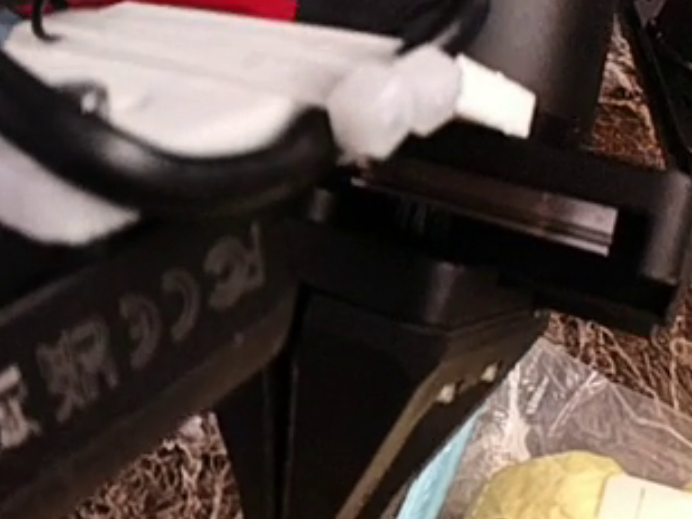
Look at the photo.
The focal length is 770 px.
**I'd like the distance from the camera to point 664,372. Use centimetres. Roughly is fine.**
Looking through the camera, point 664,372 is about 35 cm away.

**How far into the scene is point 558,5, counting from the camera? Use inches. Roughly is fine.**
Relative to the camera, point 558,5 sits at a depth of 4 in.

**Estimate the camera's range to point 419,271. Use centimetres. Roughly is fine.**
From where the picture was taken, point 419,271 is about 10 cm away.

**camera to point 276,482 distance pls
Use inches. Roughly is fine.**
The distance between the lens and point 276,482 is 5 in.

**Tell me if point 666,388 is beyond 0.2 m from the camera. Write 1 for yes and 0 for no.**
1

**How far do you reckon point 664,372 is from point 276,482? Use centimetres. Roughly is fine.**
Between point 664,372 and point 276,482, the distance is 27 cm.

